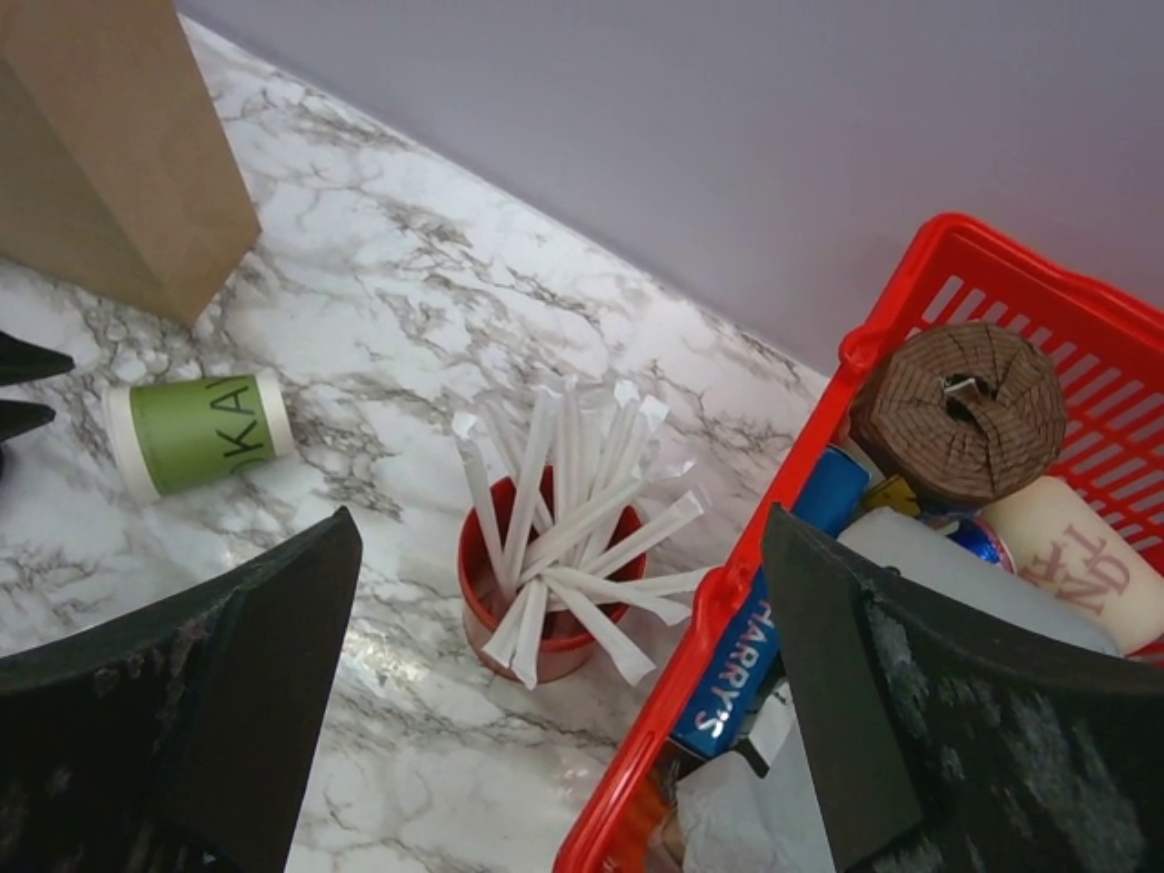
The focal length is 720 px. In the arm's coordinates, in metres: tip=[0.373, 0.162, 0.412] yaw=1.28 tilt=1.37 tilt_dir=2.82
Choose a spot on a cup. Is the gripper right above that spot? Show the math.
Cup: pixel (179, 435)
Going straight down, the gripper lands at: (492, 738)
Offset right in the picture ~ -0.225 m
Offset up in the picture ~ 0.181 m
Picture right, in the arm's axes = (cos(yaw), sin(yaw)) = (cos(1.28), sin(1.28)) = (0.287, 0.958)
Picture up, in the arm's axes = (-sin(yaw), cos(yaw)) = (-0.958, 0.287)
Move = offset right * picture right + offset up * picture up = -0.225 * (0.287, 0.958) + 0.181 * (-0.958, 0.287) = (-0.238, -0.164) m
Goal = tip + move = (0.373, 0.162) + (-0.238, -0.164) = (0.135, -0.002) m
Length of the move = sqrt((-0.238)**2 + (-0.164)**2) = 0.289 m
Lined up (within 0.02 m)? 0.289 >= 0.02, so no
